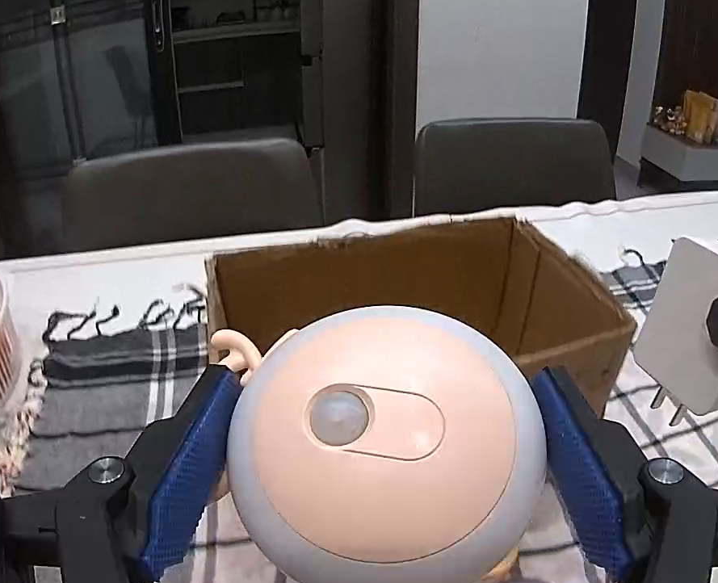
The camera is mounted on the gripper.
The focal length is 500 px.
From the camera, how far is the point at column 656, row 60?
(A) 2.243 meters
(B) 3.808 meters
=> (A) 2.243 meters
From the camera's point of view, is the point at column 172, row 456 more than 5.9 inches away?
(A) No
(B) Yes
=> (A) No
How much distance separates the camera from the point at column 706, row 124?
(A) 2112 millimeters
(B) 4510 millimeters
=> (A) 2112 millimeters
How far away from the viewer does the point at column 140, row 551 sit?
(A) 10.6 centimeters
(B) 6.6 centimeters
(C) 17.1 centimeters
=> (B) 6.6 centimeters
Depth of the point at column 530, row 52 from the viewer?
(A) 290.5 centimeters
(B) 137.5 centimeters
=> (B) 137.5 centimeters
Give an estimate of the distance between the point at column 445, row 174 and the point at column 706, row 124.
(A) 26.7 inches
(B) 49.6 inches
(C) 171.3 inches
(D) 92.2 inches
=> (D) 92.2 inches
